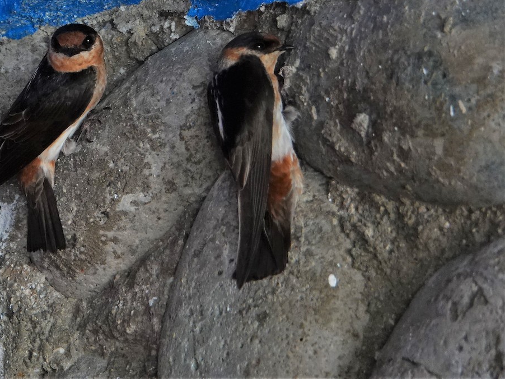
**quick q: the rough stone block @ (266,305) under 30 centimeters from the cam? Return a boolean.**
False

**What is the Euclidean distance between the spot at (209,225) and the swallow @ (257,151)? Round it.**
My estimate is 5 centimeters.

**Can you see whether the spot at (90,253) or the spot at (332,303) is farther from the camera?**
The spot at (90,253) is further.

